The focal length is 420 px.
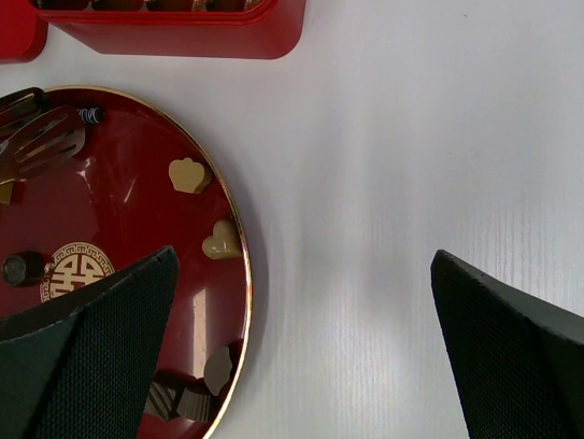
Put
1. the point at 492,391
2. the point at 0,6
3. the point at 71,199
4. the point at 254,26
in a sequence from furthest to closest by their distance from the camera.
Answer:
the point at 0,6
the point at 71,199
the point at 254,26
the point at 492,391

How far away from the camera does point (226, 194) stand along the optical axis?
0.920 feet

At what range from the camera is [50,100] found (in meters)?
0.321

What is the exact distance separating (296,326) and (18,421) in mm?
223

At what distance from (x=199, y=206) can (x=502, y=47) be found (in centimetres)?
23.0

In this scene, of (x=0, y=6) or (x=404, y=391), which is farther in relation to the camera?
(x=0, y=6)

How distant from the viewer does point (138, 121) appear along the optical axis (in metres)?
0.323

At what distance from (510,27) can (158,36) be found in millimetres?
233

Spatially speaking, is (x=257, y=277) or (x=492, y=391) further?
(x=257, y=277)

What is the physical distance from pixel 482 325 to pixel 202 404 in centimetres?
22.7

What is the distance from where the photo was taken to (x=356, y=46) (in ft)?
0.936

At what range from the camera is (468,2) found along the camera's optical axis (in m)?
0.267

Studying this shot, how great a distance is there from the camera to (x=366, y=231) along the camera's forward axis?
0.277m

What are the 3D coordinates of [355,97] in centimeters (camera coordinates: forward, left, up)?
(28.4, -4.3, 8.3)

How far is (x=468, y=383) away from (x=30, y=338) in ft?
0.347

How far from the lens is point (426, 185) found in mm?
268

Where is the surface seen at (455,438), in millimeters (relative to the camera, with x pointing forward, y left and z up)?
(256, -101, -135)

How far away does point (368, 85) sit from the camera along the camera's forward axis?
28.2 centimetres

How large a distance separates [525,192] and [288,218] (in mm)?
152

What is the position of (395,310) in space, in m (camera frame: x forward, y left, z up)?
(0.270, -0.067, -0.058)

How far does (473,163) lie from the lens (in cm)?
26.1

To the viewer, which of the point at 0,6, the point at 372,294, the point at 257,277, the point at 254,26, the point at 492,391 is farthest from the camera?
the point at 0,6

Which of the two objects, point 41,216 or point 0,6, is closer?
point 41,216
